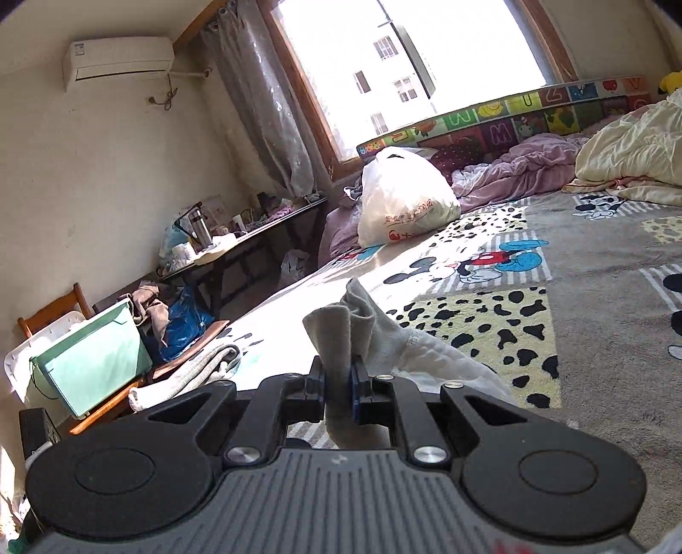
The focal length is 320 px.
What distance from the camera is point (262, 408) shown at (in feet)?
0.25

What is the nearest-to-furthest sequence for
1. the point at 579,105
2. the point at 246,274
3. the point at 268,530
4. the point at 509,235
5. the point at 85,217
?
the point at 268,530
the point at 509,235
the point at 579,105
the point at 85,217
the point at 246,274

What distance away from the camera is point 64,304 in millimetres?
1092

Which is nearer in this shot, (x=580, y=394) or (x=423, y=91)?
(x=580, y=394)

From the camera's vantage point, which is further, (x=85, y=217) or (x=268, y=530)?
(x=85, y=217)

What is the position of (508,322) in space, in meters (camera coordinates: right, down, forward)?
(0.226, 0.046, 0.375)

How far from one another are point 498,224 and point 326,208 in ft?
4.19

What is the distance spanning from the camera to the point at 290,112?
1649 millimetres

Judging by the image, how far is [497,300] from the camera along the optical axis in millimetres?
441

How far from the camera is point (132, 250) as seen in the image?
57.76 inches

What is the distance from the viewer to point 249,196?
215.6cm

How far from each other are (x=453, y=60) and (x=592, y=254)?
1392 mm

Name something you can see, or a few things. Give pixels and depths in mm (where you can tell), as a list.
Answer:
- green bin (90,362): 867 mm
- light grey garment (384,337)
- cream quilt (631,145)
- colourful alphabet mat (512,115): 1154 mm
- cluttered side table (239,243): 1332 mm
- full white plastic bag (405,200): 1001 mm

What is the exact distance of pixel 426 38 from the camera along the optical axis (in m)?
1.24

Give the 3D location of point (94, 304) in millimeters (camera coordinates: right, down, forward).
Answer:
(-1191, 84, 1223)

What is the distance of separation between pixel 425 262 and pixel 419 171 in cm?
43.7

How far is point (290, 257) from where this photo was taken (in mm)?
1867

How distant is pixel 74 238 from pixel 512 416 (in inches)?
71.17
